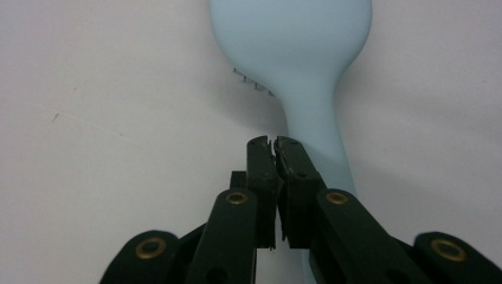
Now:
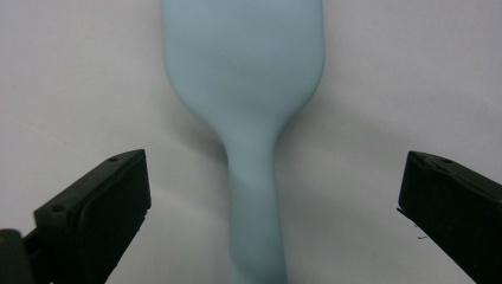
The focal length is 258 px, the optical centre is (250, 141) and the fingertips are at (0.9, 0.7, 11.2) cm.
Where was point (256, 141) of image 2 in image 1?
[314, 89]
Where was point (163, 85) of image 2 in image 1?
[210, 67]
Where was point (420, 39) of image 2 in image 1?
out of view
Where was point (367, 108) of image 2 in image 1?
[421, 62]
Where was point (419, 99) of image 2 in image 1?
[479, 45]
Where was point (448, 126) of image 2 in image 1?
out of view
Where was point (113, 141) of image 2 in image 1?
[164, 127]
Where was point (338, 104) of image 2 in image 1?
[387, 62]
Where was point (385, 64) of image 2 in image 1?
[431, 17]
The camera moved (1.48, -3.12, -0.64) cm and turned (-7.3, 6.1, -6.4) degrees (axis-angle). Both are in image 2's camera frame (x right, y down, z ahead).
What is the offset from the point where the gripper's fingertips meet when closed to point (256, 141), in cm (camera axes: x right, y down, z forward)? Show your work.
Match in image 1: (314, 89)
Lens distortion: small
Corrected for the turn = (314, 89) rotated by (7.3, -6.1, 6.4) degrees = (294, 61)
Disparity in y = 61 - 141 = -80 px
Pixels from centre = 61 - 141 = -80 px
Depth = (focal length * move down - pixels from centre * move ahead) / disparity = (258 * (-3.12) - (-80) * (-0.64)) / (-80) = (-804.96 - 51.2) / (-80) = -856.16 / (-80) = 10.7 cm
Right of the camera = (x - centre x) * depth / focal length = (256 - 250) * 10.7 / 258 = 0.2 cm
Down from the camera = (y - centre y) * depth / focal length = (141 - 141) * 10.7 / 258 = 0.0 cm
From the fingertips = (right, down, depth) - fingertips = (0.2, 0.0, 10.7) - (0.9, 0.7, 11.2) = (-0.7, -0.7, -0.5) cm
If I closed now, would that point be between the fingertips? yes
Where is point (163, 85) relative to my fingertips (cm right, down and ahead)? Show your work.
Match in image 1: (210, 67)
Lens distortion: small
Corrected for the turn = (210, 67) rotated by (7.3, -6.1, 6.4) degrees = (190, 22)
Disparity in y = 22 - 85 = -63 px
Pixels from centre = 22 - 141 = -119 px
Depth = (focal length * move down - pixels from centre * move ahead) / disparity = (258 * (-3.12) - (-119) * (-0.64)) / (-63) = (-804.96 - 76.16) / (-63) = -881.12 / (-63) = 14.0 cm
Right of the camera = (x - centre x) * depth / focal length = (163 - 250) * 14.0 / 258 = -4.7 cm
Down from the camera = (y - centre y) * depth / focal length = (85 - 141) * 14.0 / 258 = -3.0 cm
From the fingertips = (right, down, depth) - fingertips = (-4.7, -3.0, 14.0) - (0.9, 0.7, 11.2) = (-5.6, -3.7, 2.8) cm
If I closed now, would that point be between the fingertips? no
